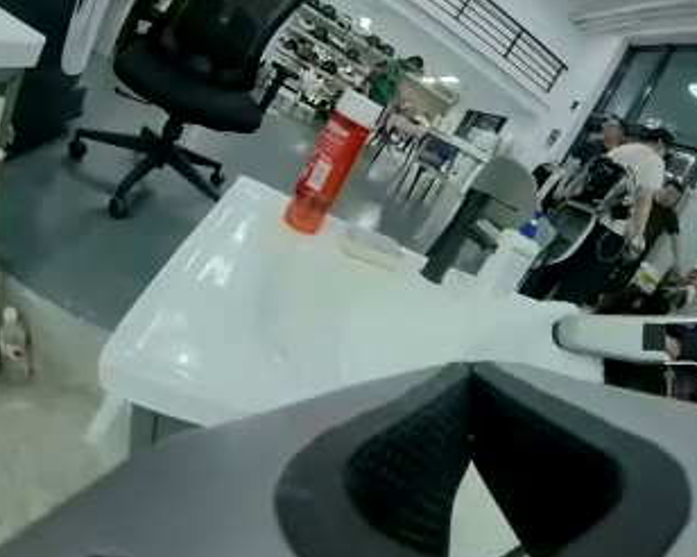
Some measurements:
Need depth of the point at (480, 19) from the camera.
15.2 feet or so.
how far away is the point at (695, 148) from the camera in this shot
8.9 feet or so.
Say the depth of the point at (575, 438).
0.2 feet from the camera.
How far is the point at (564, 84) from where the picture was taken?
Approximately 16.3 feet.
Distance of the point at (372, 32) from camera < 8 feet? (Y/N)
N
Is the gap between the camera and the point at (204, 46) smaller than 8 feet? (Y/N)
Y
